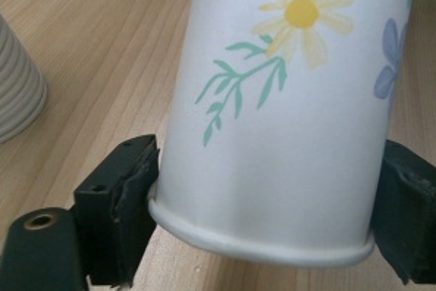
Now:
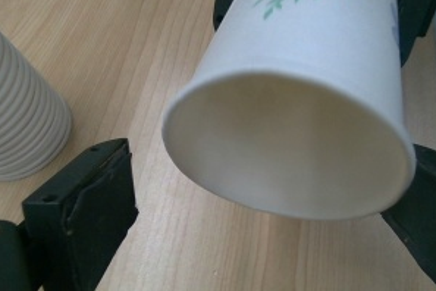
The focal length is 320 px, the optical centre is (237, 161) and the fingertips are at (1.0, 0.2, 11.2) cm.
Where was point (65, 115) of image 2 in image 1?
[40, 88]
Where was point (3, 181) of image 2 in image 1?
out of view
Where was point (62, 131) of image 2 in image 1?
[33, 104]
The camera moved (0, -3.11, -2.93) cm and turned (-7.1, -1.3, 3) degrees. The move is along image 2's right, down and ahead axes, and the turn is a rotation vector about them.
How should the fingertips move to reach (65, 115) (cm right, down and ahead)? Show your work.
In image 1: (40, 88)
Lens distortion: small
Corrected for the turn = (40, 88) rotated by (7.1, 1.3, -3) degrees = (39, 57)
Parallax in y = 57 - 115 = -58 px
Pixels from centre = 57 - 161 = -104 px
Depth = (focal length * move down - pixels from centre * move ahead) / parallax = (320 * (-3.11) - (-104) * (-2.93)) / (-58) = (-995.2 - 304.72) / (-58) = -1299.92 / (-58) = 22.4 cm
Right of the camera ≈ -12.2 cm
Down from the camera ≈ -3.3 cm
Offset = (right, down, depth) - fingertips = (-12.2, -3.3, 22.4) - (1.0, 0.2, 11.2) = (-13.2, -3.5, 11.2) cm
Between the fingers? no
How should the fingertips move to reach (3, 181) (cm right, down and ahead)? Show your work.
In image 1: out of view, so can't triangulate
Estimated depth ≈ 20.6 cm
Right of the camera ≈ -15.3 cm
Down from the camera ≈ 1.3 cm
Offset = (right, down, depth) - fingertips = (-15.3, 1.3, 20.6) - (1.0, 0.2, 11.2) = (-16.3, 1.1, 9.4) cm
Between the fingers? no
